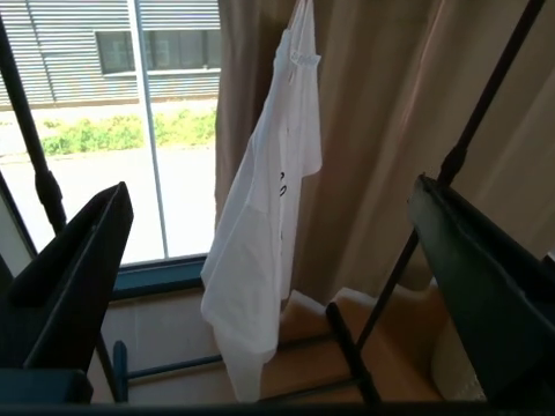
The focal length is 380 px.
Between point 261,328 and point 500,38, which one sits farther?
point 500,38

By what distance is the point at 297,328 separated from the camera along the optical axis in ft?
4.51

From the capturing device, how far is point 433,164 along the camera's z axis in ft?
3.53

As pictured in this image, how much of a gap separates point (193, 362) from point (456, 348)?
799 millimetres

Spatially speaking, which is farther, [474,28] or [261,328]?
[474,28]

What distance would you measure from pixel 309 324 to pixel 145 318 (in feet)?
1.96

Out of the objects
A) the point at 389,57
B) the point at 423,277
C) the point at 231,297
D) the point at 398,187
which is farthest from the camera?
the point at 423,277

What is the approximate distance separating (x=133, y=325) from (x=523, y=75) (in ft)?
4.48

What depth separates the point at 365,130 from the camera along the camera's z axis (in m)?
0.95

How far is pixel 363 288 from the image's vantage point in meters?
1.49

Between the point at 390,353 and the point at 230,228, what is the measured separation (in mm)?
1145

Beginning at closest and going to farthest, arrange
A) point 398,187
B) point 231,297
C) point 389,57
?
1. point 231,297
2. point 389,57
3. point 398,187

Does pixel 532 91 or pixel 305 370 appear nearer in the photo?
pixel 532 91

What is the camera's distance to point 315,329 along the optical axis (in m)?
1.38

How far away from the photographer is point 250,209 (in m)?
0.39

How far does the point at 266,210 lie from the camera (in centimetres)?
40.6

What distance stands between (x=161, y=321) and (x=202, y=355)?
20.5cm

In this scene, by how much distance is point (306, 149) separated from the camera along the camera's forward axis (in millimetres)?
830

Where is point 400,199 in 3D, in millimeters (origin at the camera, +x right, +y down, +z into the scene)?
(365, -27, 1176)

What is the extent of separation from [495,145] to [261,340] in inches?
35.38

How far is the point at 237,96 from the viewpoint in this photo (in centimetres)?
77.0

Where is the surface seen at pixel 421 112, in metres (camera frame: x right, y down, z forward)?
(0.354, -0.238, 0.973)

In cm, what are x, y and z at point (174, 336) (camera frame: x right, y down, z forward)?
(-36.3, 44.9, 128.5)
